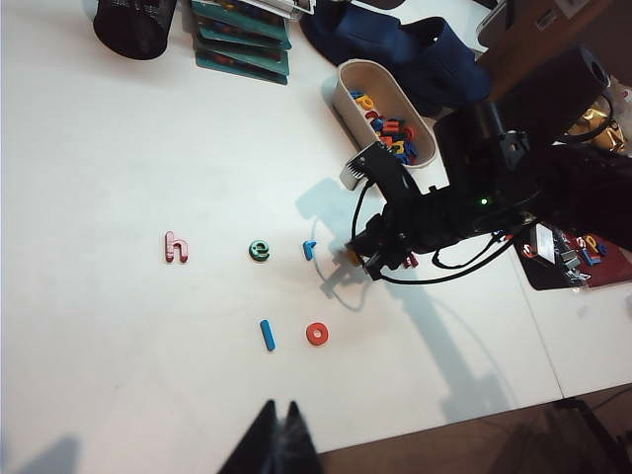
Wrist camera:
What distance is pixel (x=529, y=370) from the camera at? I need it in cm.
About 61.6 cm from the camera.
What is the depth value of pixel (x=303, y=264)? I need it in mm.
It's about 521 mm away.
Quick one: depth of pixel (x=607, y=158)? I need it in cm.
33.7 cm, roughly.
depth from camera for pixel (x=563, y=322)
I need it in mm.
About 695 mm.
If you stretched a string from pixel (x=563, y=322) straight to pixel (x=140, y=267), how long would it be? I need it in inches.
That's roughly 24.1 in.
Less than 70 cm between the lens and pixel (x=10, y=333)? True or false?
True
